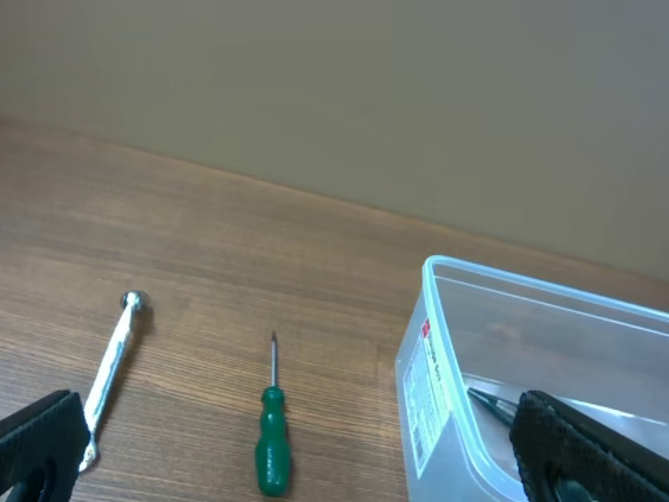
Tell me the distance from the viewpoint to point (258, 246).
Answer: About 46.4 cm.
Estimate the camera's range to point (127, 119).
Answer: It's about 56.7 cm away.
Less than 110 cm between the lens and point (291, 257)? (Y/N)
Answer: Y
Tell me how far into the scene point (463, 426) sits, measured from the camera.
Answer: Point (463, 426) sits about 20.5 cm away.
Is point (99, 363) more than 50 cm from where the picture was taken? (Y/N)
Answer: N
